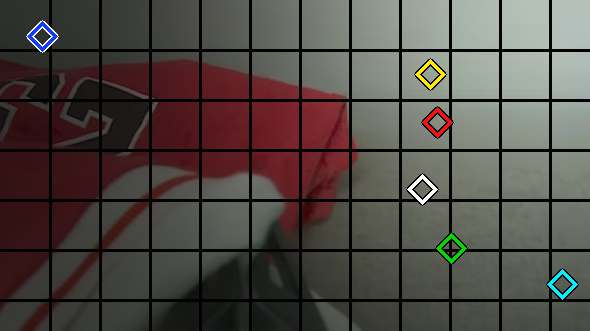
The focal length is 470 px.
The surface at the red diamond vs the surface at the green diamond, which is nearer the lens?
surface at the green diamond
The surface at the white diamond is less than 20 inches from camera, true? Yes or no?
yes
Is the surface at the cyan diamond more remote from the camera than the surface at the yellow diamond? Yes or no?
no
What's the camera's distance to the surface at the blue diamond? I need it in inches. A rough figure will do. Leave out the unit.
17
